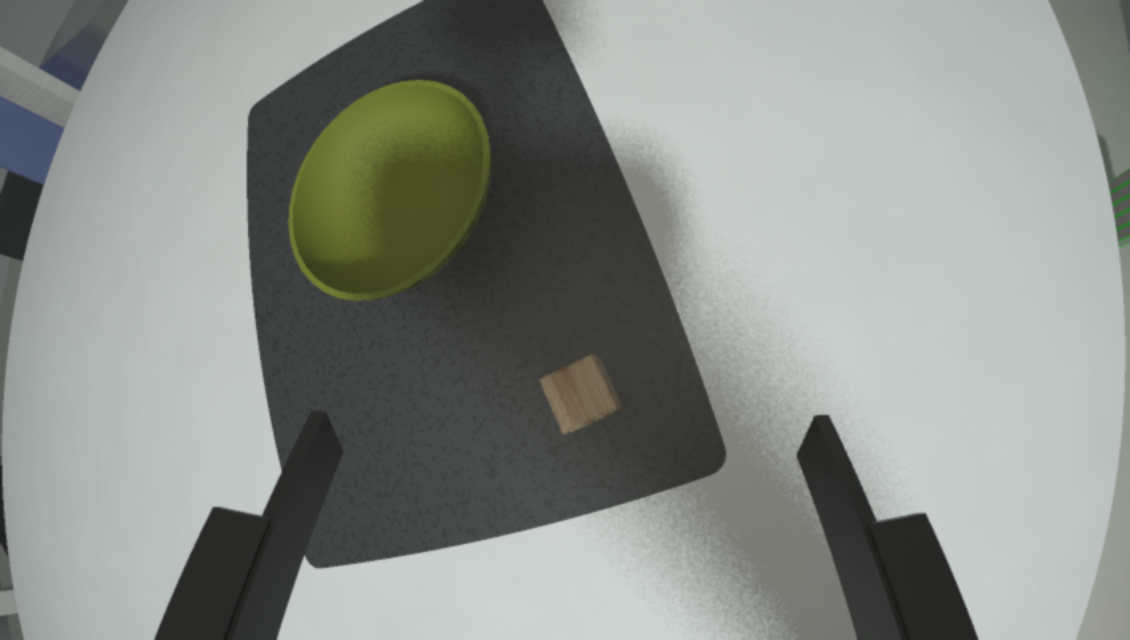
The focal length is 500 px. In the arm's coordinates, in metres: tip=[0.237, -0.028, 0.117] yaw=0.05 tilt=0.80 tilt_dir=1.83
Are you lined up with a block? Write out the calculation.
Block: pixel (580, 394)
Going straight down, the gripper lands at: (625, 420)
Error right in the picture: about -0.015 m
Error up in the picture: about 0.012 m
Picture right, in the arm's axes = (cos(yaw), sin(yaw)) = (cos(0.05), sin(0.05)) = (0.999, 0.050)
Picture up, in the arm's axes = (-sin(yaw), cos(yaw)) = (-0.050, 0.999)
Move = error right * picture right + error up * picture up = -0.015 * (0.999, 0.050) + 0.012 * (-0.050, 0.999) = (-0.016, 0.011) m
Goal = tip + move = (0.237, -0.028) + (-0.016, 0.011) = (0.221, -0.017) m
Distance to move = sqrt((-0.016)^2 + 0.011^2) = 0.019 m
Lined up (within 0.02 m)? 0.019 < 0.02, so yes
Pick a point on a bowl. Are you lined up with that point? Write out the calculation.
Bowl: pixel (389, 191)
Going straight down, the gripper lands at: (625, 420)
Error right in the picture: about -0.122 m
Error up in the picture: about 0.116 m
Picture right, in the arm's axes = (cos(yaw), sin(yaw)) = (cos(0.05), sin(0.05)) = (0.999, 0.050)
Picture up, in the arm's axes = (-sin(yaw), cos(yaw)) = (-0.050, 0.999)
Move = error right * picture right + error up * picture up = -0.122 * (0.999, 0.050) + 0.116 * (-0.050, 0.999) = (-0.128, 0.110) m
Goal = tip + move = (0.237, -0.028) + (-0.128, 0.110) = (0.109, 0.082) m
Distance to move = sqrt((-0.128)^2 + 0.110^2) = 0.169 m
Lined up (within 0.02 m)? 0.169 >= 0.02, so no
